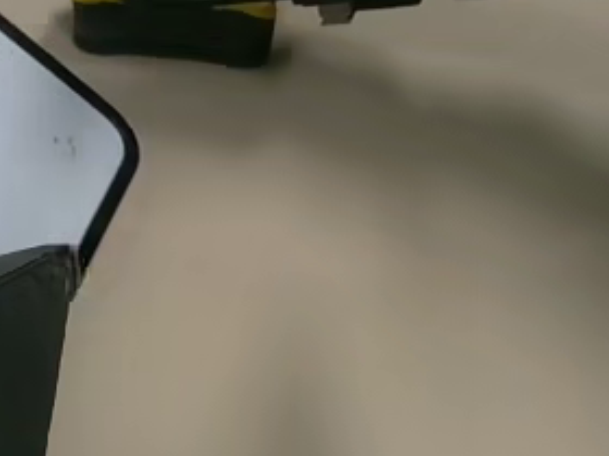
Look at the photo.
Input: What depth does the camera see point (205, 11) at? (Unit: m) Leave out the unit.
Output: 0.294
Input: Give me the depth of point (277, 96). (Unit: m) Leave out the unit.
Output: 0.292
Input: Which of these two is further from the camera: point (181, 5), point (272, 376)?
Output: point (181, 5)
Input: Please tell me the depth of point (140, 148) as seen from the camera. (Unit: m) Leave out the unit.
Output: 0.261
